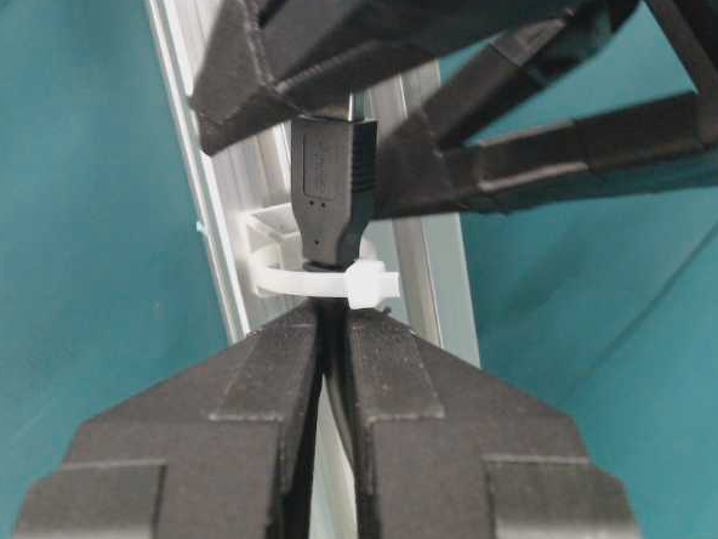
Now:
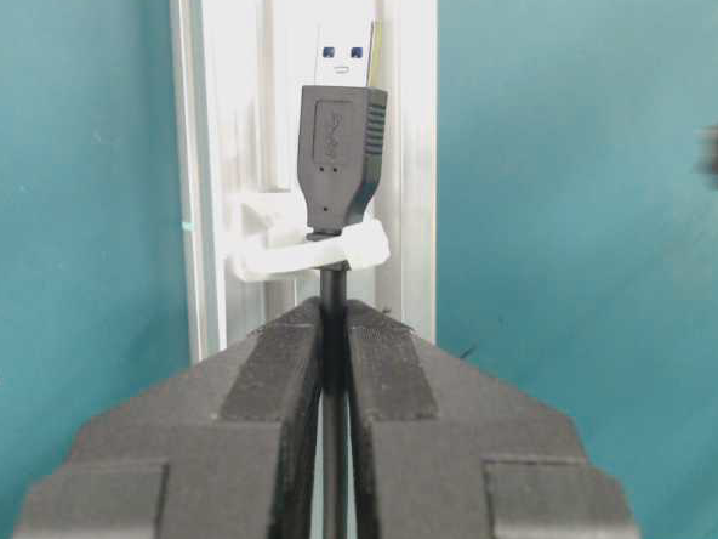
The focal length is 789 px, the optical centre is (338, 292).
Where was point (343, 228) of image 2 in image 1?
moved
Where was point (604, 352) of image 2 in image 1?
out of view
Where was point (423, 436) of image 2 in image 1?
on the gripper
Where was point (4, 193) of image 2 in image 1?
out of view
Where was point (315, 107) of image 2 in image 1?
moved
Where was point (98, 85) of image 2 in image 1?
out of view
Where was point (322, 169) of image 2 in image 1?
moved
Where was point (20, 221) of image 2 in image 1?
out of view
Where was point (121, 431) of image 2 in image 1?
on the gripper
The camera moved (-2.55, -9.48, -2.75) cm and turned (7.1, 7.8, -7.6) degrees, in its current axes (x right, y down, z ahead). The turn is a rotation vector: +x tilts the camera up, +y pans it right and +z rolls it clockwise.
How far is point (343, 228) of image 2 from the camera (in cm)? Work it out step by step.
In image 1: it moved, so can't triangulate
Depth: about 15.3 cm
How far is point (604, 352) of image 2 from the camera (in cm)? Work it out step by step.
In image 1: out of view, so can't triangulate
Depth: about 27.5 cm
